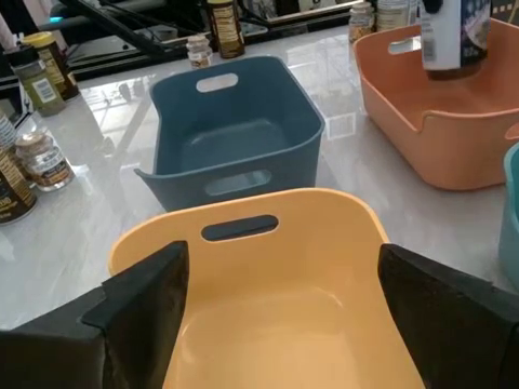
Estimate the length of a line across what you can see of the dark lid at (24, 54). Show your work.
True size ≈ 4.4 cm
Opposite edges: (9, 62), (35, 49)
Size in the image = √((35 - 9)² + (62 - 49)²) = 29 px
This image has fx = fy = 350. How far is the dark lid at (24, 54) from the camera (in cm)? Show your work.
Distance from the camera = focal length × true size / size in the image = 350 × 4.4 / 29 = 53.1 cm
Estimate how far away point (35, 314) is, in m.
0.267
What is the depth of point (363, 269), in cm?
19.2
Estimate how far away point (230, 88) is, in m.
0.409
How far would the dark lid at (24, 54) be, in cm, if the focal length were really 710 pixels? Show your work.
Distance from the camera = focal length × true size / size in the image = 710 × 4.4 / 29 = 107.7 cm
